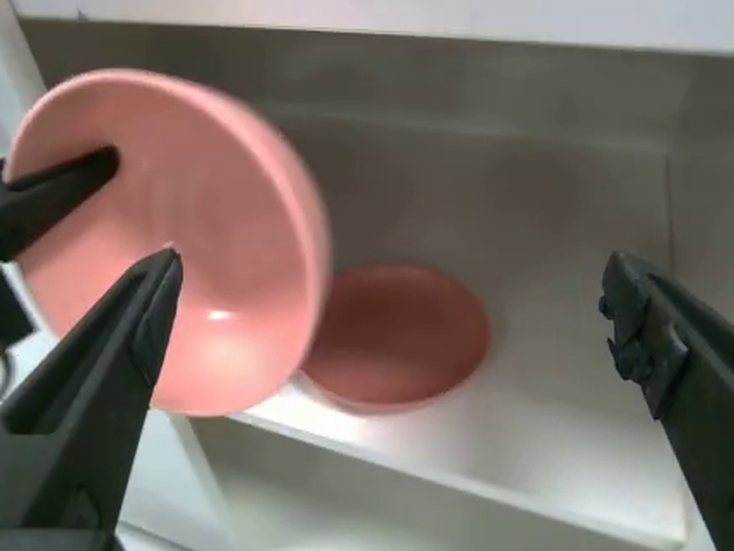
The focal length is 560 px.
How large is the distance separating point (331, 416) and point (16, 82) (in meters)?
0.285

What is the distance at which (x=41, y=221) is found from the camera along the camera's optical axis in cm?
23.6

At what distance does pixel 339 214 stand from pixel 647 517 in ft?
1.299

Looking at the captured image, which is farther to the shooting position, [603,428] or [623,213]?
[623,213]

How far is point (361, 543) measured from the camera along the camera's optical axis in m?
0.612

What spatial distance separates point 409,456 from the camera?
0.386m

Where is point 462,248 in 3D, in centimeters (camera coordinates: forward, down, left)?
(54.5, -2.5, -9.2)

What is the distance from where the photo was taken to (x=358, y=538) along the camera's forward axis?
617mm

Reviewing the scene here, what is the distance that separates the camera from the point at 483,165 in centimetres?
65.0

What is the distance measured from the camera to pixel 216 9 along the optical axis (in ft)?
0.648

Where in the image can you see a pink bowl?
(190,281)

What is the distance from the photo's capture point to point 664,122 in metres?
0.665

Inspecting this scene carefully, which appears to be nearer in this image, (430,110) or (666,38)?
(666,38)

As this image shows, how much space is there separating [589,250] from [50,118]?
0.459 metres

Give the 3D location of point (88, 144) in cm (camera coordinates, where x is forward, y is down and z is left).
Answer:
(23.5, -5.6, 12.0)

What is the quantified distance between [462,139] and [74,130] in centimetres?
53.5

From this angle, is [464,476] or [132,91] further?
[464,476]

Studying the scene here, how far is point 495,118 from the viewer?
704 mm
